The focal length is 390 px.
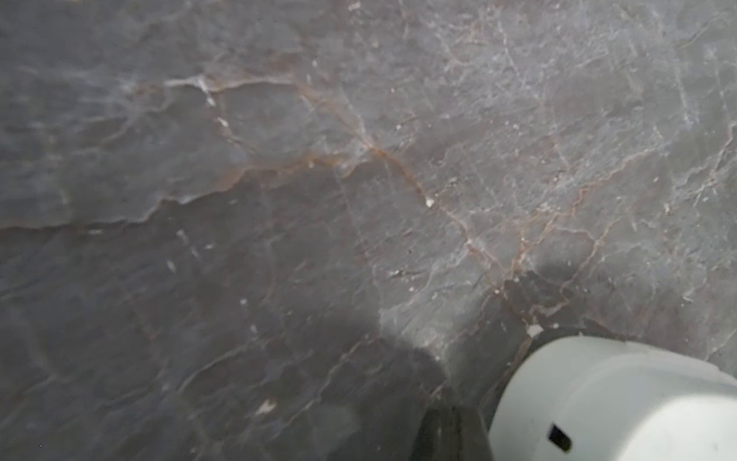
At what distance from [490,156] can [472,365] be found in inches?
2.09

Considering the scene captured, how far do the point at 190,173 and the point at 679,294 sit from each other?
150 millimetres

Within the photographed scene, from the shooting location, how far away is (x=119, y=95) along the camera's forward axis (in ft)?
0.276

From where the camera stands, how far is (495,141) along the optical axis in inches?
3.99

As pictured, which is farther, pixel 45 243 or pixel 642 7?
pixel 642 7

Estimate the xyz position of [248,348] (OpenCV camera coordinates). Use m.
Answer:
(-0.024, 0.023, 0.092)

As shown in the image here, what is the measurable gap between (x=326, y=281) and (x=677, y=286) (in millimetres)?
119

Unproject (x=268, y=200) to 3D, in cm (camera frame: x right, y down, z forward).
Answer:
(-2.1, -0.6, 9.1)

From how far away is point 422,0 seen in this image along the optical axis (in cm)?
9.5

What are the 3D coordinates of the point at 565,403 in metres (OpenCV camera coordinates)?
(0.049, 0.040, 0.091)

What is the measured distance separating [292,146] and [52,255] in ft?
0.150

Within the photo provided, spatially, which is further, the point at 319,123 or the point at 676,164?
the point at 676,164

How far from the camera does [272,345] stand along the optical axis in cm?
9.3

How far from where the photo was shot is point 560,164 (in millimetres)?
106

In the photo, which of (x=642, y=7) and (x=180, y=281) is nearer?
(x=180, y=281)

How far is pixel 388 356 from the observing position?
0.099 m

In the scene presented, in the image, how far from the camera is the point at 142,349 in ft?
0.288

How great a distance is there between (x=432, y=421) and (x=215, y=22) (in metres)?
0.092

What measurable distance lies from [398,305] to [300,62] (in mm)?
57

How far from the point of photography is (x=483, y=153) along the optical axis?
0.331ft

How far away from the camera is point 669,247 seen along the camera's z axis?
118 mm
